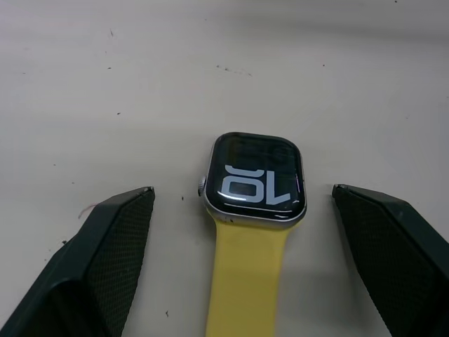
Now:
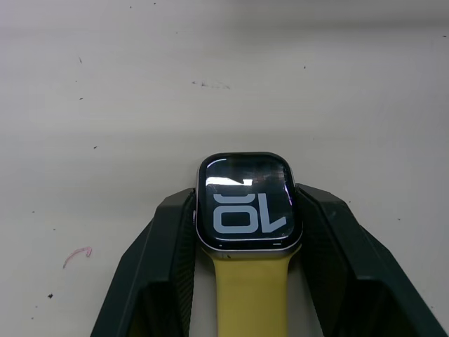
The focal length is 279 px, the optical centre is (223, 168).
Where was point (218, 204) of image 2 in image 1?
[228, 174]
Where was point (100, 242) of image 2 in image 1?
hidden
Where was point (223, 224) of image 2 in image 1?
[230, 191]
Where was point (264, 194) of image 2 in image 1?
[272, 172]
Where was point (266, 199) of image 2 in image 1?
[274, 176]
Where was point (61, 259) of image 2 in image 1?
[78, 211]
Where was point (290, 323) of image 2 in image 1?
[283, 290]
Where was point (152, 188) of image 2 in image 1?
[168, 158]
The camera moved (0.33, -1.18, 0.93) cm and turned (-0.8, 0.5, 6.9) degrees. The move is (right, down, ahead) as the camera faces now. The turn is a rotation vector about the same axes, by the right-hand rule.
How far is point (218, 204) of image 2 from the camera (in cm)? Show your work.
Same point in image 1: (228, 174)
Lens distortion: small
With the camera's turn undone = (228, 174) rotated by (0.8, -0.5, -6.9) degrees = (226, 170)
Shift in y = 170 - 204 = -34 px
Pixels from centre = 170 - 168 = 2 px
Depth = (focal length * move down - pixels from centre * move ahead) / shift = (279 * (-1.18) - 2 * 0.93) / (-34) = (-329.22 - 1.86) / (-34) = -331.08 / (-34) = 9.7 cm
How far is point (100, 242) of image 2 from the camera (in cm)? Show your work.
Same point in image 1: hidden, so can't triangulate
Depth by eye ≈ 11.0 cm
